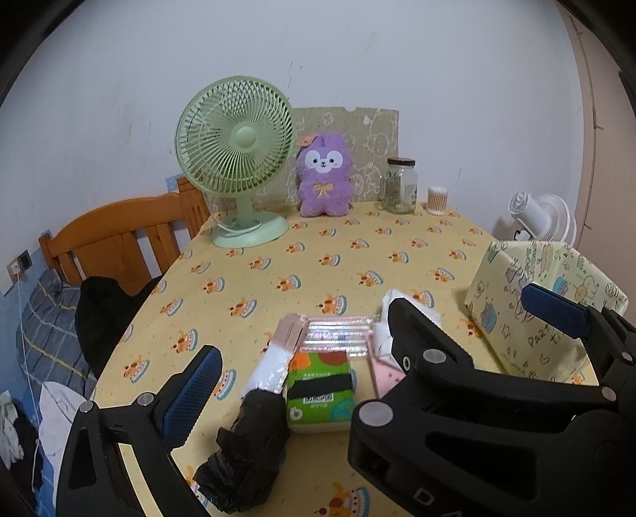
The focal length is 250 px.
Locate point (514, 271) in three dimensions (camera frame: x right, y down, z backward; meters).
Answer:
(0.180, -0.007, -0.175)

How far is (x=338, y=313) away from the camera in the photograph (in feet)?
0.947

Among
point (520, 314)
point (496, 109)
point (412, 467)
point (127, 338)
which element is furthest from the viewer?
point (496, 109)

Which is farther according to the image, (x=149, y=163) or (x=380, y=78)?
(x=149, y=163)

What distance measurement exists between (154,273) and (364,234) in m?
0.718

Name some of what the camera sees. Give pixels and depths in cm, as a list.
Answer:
- black crumpled bag (246, 449): 12.2 cm
- green tissue pack (320, 391): 17.6 cm

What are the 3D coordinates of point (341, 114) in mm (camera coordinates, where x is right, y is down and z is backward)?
(55, -431, -540)

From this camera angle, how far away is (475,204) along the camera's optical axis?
69.8 cm

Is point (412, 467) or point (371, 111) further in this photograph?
point (371, 111)

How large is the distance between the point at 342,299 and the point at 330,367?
0.126m

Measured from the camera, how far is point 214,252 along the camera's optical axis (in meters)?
0.452

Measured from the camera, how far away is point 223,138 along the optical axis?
31.3 cm

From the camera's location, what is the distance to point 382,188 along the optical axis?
582mm

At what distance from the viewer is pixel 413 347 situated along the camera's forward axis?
0.080 meters

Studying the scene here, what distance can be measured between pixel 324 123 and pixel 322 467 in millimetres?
682

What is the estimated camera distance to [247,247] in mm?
461

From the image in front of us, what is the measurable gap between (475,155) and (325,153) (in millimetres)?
504

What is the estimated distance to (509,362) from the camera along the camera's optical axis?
0.178m
